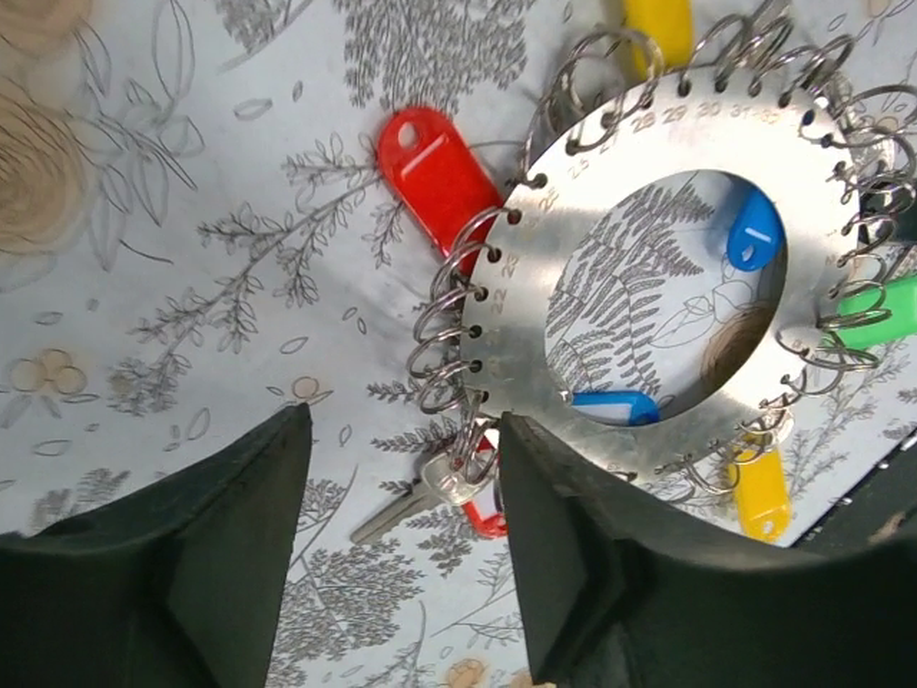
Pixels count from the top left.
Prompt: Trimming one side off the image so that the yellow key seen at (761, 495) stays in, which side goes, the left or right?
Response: left

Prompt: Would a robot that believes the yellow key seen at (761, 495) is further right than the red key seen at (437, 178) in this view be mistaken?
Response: no

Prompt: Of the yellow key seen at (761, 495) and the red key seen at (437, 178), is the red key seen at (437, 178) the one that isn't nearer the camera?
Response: no

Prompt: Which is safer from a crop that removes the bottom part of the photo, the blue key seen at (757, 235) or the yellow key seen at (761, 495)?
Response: the blue key

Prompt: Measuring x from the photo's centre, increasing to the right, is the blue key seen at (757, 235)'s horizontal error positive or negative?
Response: positive

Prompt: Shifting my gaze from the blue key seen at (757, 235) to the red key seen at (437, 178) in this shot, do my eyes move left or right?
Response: left

